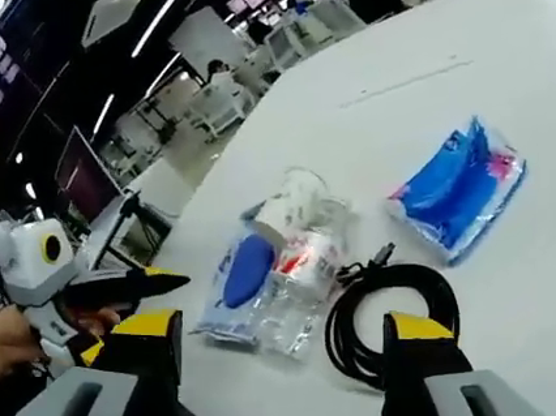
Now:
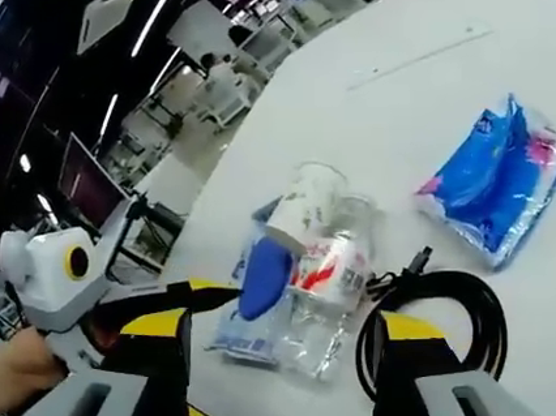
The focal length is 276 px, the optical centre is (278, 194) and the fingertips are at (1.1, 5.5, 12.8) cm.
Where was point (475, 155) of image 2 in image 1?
[440, 169]
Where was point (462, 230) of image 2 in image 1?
[423, 230]
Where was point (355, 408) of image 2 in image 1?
[326, 385]
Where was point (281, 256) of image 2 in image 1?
[265, 250]
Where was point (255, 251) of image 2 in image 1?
[241, 246]
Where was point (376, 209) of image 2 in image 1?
[351, 210]
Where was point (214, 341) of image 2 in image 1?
[199, 325]
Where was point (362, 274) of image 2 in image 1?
[334, 264]
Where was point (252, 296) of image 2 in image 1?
[237, 286]
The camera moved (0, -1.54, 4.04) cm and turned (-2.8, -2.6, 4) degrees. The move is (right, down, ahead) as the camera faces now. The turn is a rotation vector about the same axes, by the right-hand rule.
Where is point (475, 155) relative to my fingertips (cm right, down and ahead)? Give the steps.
Same point in image 1: (440, 169)
Lens distortion: too large to triangulate
Depth by eye ≈ 20.4 cm
Right of the camera ≈ 18.1 cm
Down from the camera ≈ -3.5 cm
From the fingertips = (right, down, depth) - fingertips = (18.1, -3.5, 20.4) - (1.1, 5.5, 12.8) = (17.0, -9.0, 7.6) cm
Between the fingers? no
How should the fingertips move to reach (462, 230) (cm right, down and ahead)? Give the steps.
Same point in image 1: (423, 230)
Lens distortion: too large to triangulate
Depth by eye ≈ 16.4 cm
Right of the camera ≈ 13.2 cm
Down from the camera ≈ 2.6 cm
From the fingertips = (right, down, depth) - fingertips = (13.2, 2.6, 16.4) - (1.1, 5.5, 12.8) = (12.1, -2.9, 3.6) cm
Between the fingers? no
